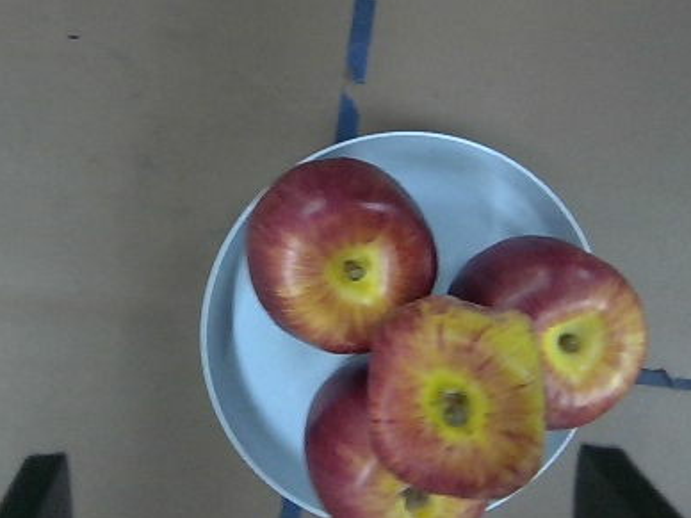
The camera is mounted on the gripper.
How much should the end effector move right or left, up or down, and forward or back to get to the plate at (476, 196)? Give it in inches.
right 3.4, then up 1.0, then forward 8.7

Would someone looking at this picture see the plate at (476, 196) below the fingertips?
no

